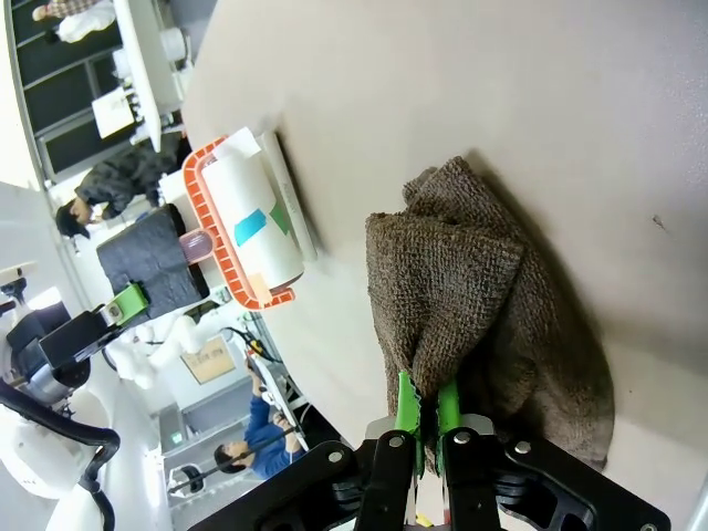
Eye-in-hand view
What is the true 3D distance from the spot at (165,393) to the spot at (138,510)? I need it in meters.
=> 1.94 m
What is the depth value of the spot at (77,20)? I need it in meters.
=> 3.10 m
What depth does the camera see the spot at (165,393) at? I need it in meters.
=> 4.83 m
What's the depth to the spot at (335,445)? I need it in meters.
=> 0.10 m
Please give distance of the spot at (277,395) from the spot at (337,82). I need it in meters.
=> 2.24 m
